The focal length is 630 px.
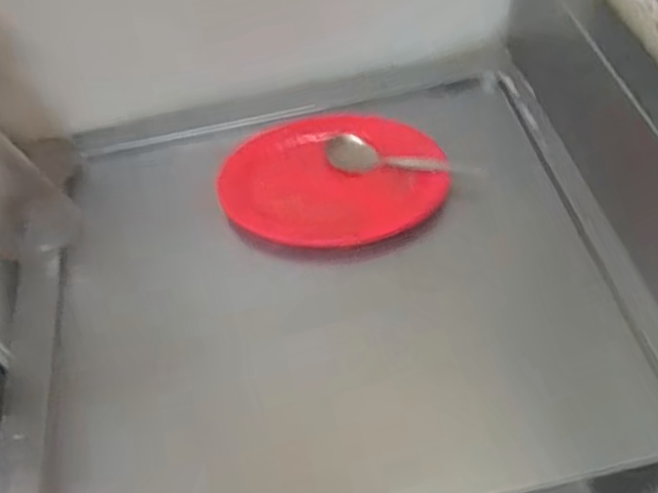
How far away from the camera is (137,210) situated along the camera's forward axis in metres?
0.85

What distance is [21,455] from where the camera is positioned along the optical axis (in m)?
0.63

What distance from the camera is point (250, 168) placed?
32.75 inches

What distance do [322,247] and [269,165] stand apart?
0.16 meters

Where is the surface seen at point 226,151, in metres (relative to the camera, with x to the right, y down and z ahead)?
(-0.137, -0.127, 0.840)

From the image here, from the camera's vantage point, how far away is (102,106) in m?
0.97

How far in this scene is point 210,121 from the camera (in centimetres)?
88.4

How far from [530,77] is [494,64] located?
57 millimetres

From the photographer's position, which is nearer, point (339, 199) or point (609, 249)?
point (609, 249)

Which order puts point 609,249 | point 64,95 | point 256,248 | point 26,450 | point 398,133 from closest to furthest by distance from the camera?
point 26,450 < point 609,249 < point 256,248 < point 398,133 < point 64,95

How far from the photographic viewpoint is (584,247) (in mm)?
722

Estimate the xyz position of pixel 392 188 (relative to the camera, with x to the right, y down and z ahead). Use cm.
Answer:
(7.7, -7.1, 76.1)

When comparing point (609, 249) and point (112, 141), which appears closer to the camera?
point (609, 249)

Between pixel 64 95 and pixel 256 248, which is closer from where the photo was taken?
pixel 256 248

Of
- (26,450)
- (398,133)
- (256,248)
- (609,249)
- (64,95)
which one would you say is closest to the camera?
(26,450)

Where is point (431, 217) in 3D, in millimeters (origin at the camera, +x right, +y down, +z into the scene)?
(121, -34, 744)

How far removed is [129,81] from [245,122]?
0.655 ft

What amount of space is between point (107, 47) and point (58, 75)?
4.07 inches

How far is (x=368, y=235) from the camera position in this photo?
0.74 meters

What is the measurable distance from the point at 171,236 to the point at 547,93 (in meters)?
0.52

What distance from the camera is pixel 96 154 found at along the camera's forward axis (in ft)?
2.92

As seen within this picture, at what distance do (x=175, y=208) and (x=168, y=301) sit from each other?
0.13 meters

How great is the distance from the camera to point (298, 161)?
2.731ft
